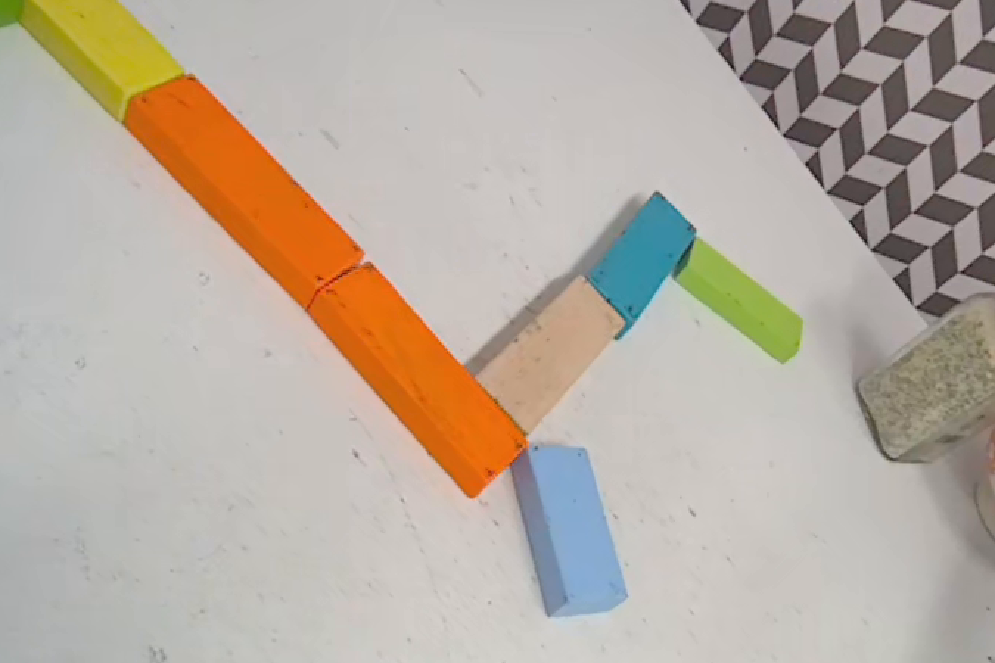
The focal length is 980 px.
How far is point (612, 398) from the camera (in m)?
0.444
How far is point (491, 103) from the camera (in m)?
0.497
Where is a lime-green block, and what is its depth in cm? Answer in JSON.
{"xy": [712, 279], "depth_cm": 51.9}
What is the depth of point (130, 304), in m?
0.327
